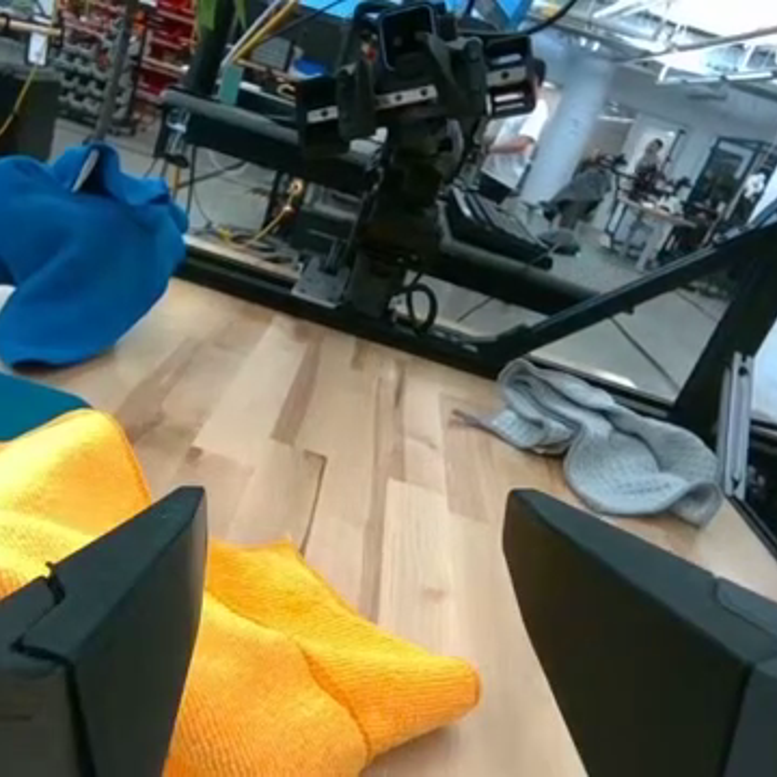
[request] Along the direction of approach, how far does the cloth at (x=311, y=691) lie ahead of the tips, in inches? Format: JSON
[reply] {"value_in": 4.8}
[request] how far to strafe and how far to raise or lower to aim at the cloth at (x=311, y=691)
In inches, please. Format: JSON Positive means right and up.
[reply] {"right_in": -0.2, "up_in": -5.8}
